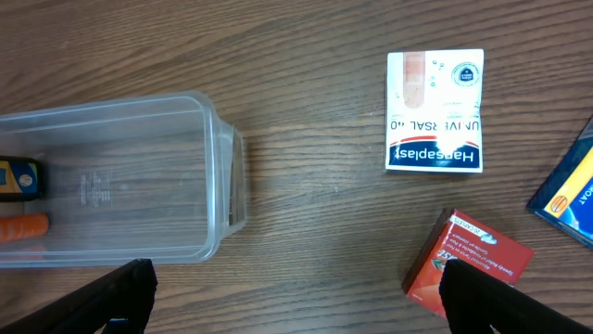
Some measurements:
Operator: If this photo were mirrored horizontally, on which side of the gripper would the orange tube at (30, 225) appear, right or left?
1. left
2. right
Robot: 2
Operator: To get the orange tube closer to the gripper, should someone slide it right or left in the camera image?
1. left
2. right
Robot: 2
